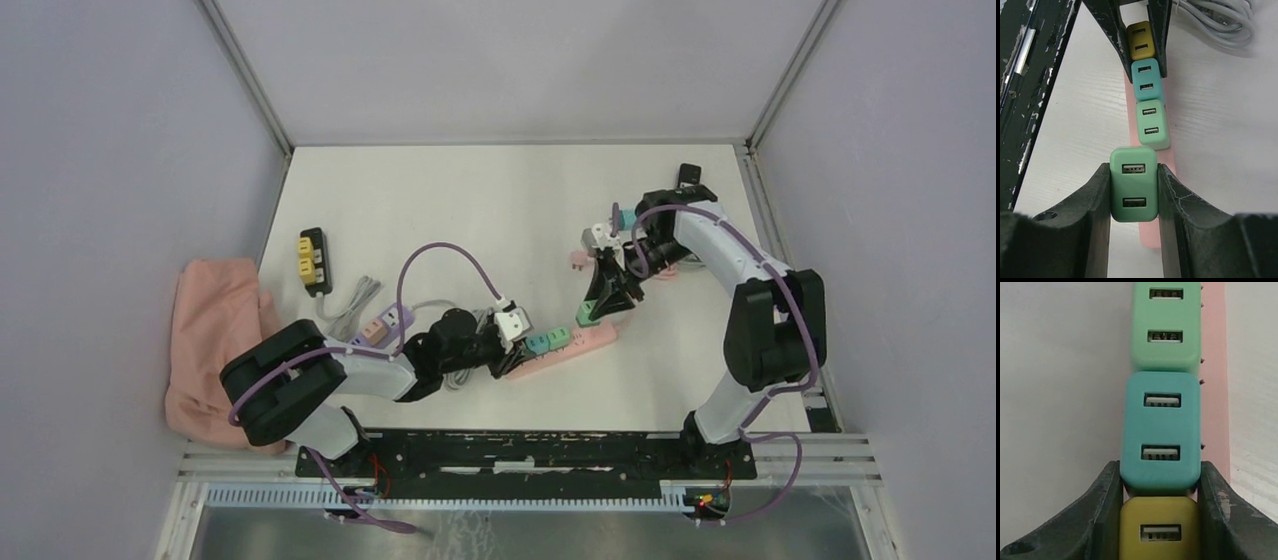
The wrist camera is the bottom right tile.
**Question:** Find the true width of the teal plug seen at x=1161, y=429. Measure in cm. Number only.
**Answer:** 2.4

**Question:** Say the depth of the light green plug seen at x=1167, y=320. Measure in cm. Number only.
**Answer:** 13.9

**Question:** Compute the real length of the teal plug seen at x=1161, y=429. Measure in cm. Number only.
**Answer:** 4.0

